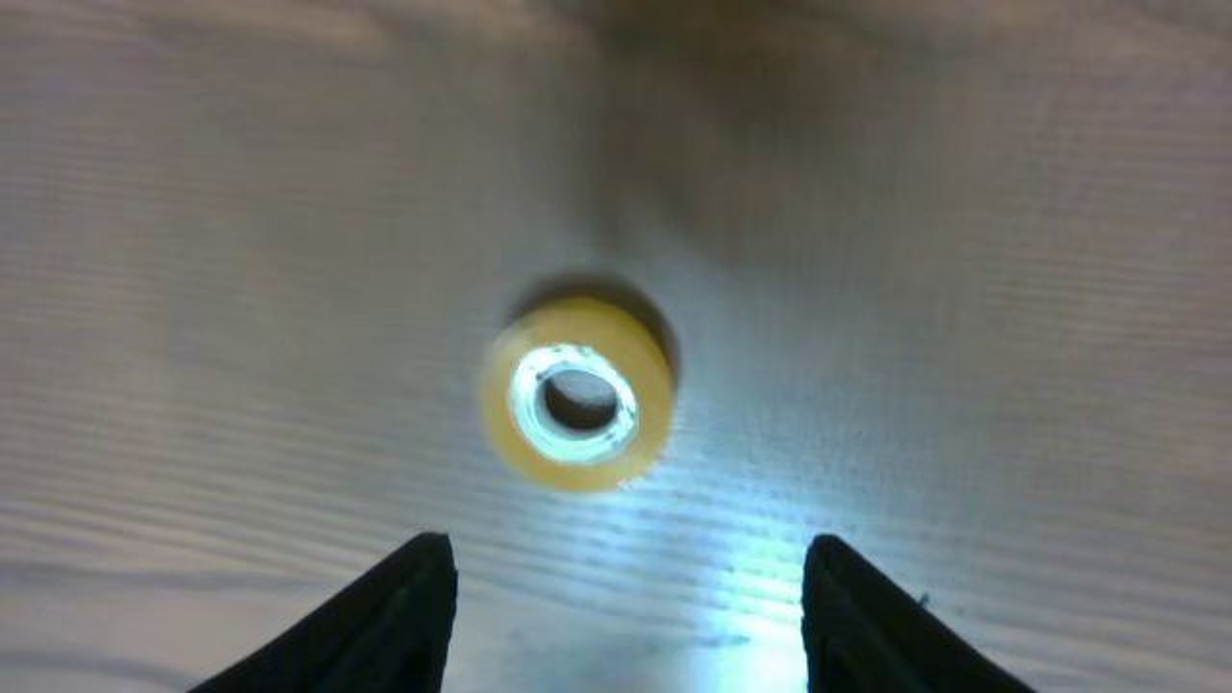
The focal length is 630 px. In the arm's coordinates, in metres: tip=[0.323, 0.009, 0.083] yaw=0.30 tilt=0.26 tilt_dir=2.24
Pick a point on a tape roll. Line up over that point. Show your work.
Tape roll: pixel (580, 335)
Going straight down, the gripper lands at: (646, 410)
Error right in the picture ~ -0.018 m
Error up in the picture ~ 0.021 m
Picture right, in the arm's axes = (cos(yaw), sin(yaw)) = (cos(0.30), sin(0.30)) = (0.955, 0.296)
Picture up, in the arm's axes = (-sin(yaw), cos(yaw)) = (-0.296, 0.955)
Move = error right * picture right + error up * picture up = -0.018 * (0.955, 0.296) + 0.021 * (-0.296, 0.955) = (-0.023, 0.015) m
Goal = tip + move = (0.323, 0.009) + (-0.023, 0.015) = (0.300, 0.024) m
Length of the move = sqrt((-0.023)**2 + 0.015**2) = 0.027 m
Lined up already (within 0.02 m)? 0.027 >= 0.02, so no
